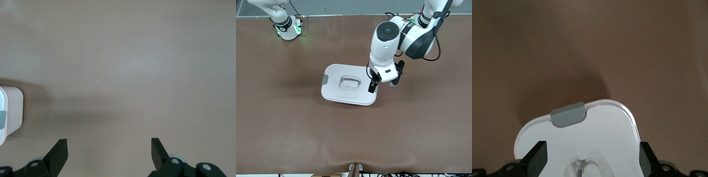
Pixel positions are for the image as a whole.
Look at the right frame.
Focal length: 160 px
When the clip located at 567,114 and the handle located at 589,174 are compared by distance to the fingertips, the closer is the clip.
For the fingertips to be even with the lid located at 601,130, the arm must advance 13.3 cm.
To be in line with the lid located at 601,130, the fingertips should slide 0.8 cm to the right.
